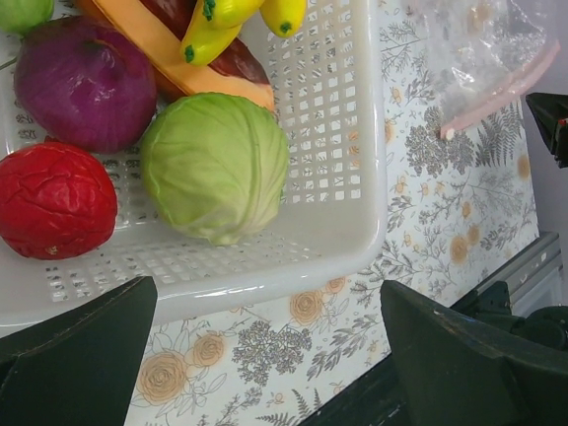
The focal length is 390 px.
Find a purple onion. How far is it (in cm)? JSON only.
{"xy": [84, 79], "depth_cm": 20.2}
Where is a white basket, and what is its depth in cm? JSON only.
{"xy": [324, 236], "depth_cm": 28.4}
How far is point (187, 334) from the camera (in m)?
0.308
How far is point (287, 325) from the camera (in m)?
0.361
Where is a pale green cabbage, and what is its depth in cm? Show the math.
Pixel: (215, 150)
Edge pixels: (141, 151), (283, 184)
Apparent size = √((283 - 141)² + (184 - 151)²) = 146 px
Physical size ≈ 9.0 cm
Depth = focal length × physical size / apparent size = 390 × 9.0 / 146 = 24.0 cm
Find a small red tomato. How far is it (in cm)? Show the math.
Pixel: (48, 196)
Edge pixels: (30, 146), (67, 257)
Apparent size = √((67 - 30)² + (257 - 146)²) = 117 px
Physical size ≈ 6.0 cm
Depth = focal length × physical size / apparent size = 390 × 6.0 / 117 = 20.0 cm
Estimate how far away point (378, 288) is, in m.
0.427
